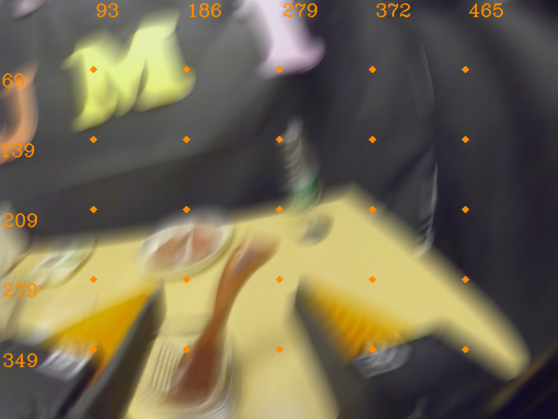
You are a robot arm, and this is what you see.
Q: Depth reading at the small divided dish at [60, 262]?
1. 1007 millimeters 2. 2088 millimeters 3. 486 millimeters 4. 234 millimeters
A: 3.
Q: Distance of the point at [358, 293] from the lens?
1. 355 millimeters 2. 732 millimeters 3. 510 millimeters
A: 1.
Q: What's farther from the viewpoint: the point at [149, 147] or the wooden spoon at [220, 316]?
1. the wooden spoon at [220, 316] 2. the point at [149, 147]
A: 2.
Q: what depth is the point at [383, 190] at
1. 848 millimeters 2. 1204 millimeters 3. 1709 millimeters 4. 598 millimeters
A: 1.
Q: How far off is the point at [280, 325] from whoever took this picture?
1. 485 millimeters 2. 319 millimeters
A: 2.
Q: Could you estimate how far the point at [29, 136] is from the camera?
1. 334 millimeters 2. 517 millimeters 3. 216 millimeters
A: 2.
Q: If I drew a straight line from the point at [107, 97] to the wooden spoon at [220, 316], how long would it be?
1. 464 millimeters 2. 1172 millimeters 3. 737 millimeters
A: 3.
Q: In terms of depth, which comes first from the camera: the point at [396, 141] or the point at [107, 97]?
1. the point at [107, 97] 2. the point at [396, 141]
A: 1.
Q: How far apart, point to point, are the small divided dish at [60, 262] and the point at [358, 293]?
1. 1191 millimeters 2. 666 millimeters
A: 2.
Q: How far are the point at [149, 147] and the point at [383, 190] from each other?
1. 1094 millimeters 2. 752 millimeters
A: 2.
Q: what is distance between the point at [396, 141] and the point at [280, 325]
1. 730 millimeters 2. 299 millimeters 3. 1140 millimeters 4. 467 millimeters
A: 1.
